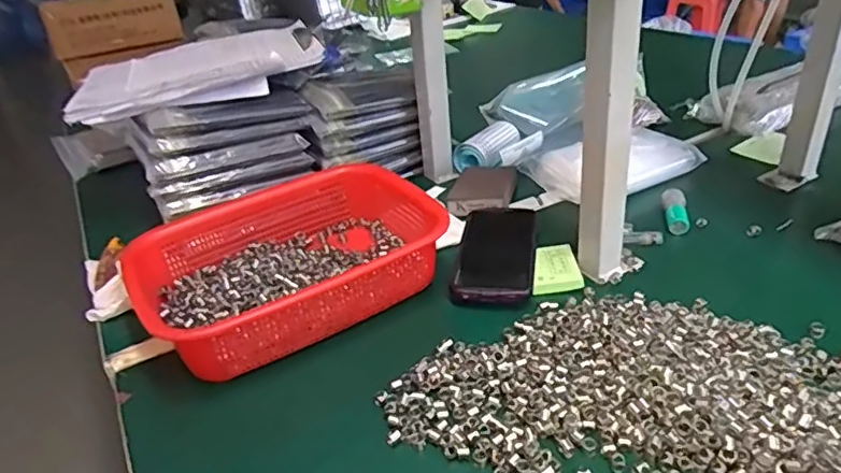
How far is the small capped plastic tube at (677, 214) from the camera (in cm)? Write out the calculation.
Opposite edges: (671, 187), (680, 235)
Physical size ~ 5.3 cm
Apparent size = sqrt((680 - 671)**2 + (235 - 187)**2) = 49 px
Focal length ~ 610 px
Depth = focal length * physical size / apparent size = 610 * 5.3 / 49 = 66.0 cm
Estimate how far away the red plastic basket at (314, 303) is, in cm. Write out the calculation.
Opposite edges: (140, 324), (448, 213)
Physical size ~ 32.3 cm
Apparent size = sqrt((448 - 140)**2 + (324 - 213)**2) = 327 px
Depth = focal length * physical size / apparent size = 610 * 32.3 / 327 = 60.3 cm
